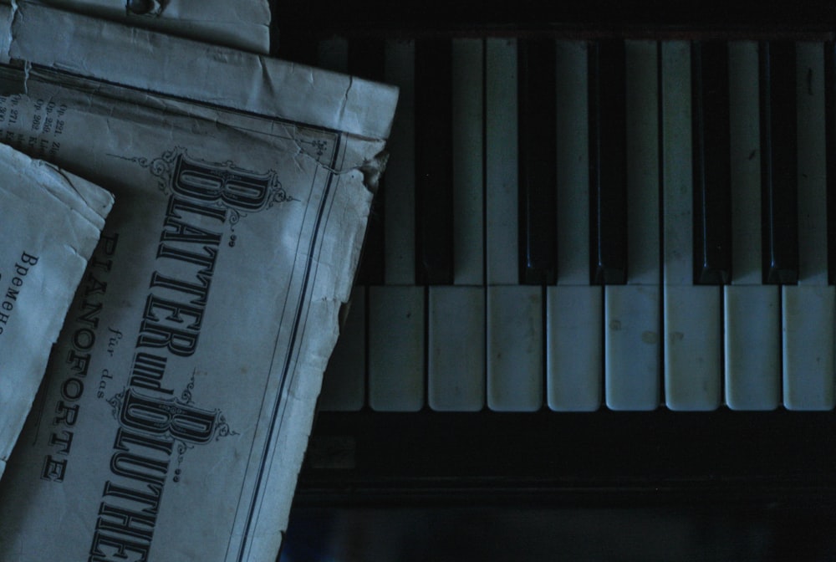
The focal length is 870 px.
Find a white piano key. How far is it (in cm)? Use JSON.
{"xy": [573, 252], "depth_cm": 34.1}
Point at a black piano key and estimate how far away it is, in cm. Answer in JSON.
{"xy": [374, 238], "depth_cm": 34.2}
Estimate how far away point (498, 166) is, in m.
0.34
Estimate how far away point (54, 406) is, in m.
0.33
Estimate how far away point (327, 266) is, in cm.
33.0
